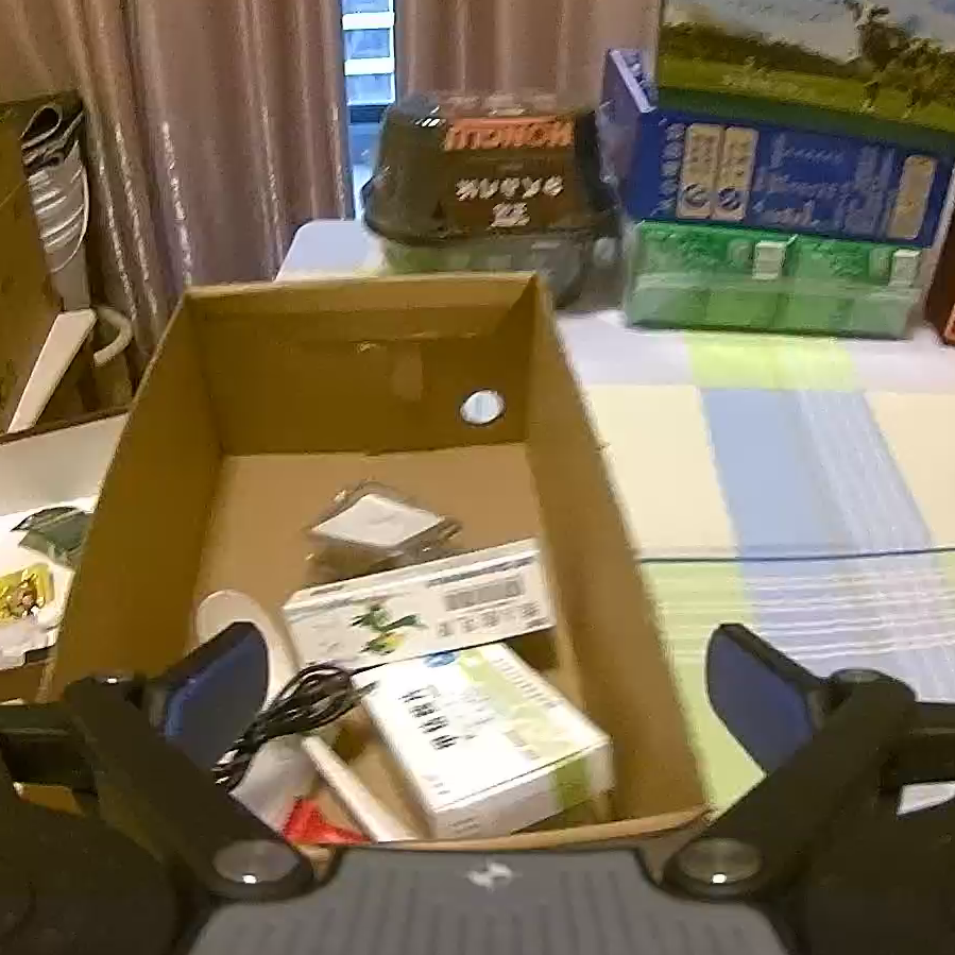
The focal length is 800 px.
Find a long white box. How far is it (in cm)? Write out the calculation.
Pixel: (422, 601)
Opposite edges: (291, 639), (546, 583)
Span in pixels = sqrt((546 - 291)^2 + (639 - 583)^2) = 261 px
Physical span ≈ 12.5 cm
Distance = focal length * physical span / span in pixels = 800 * 12.5 / 261 = 38.3 cm
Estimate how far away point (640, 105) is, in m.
0.553
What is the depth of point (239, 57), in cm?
141.3
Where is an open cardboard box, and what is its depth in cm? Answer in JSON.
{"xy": [592, 447], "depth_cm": 34.2}
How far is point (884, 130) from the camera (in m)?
0.534
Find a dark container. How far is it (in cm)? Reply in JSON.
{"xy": [496, 176], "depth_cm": 57.3}
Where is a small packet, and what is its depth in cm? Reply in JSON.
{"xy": [379, 527], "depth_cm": 41.5}
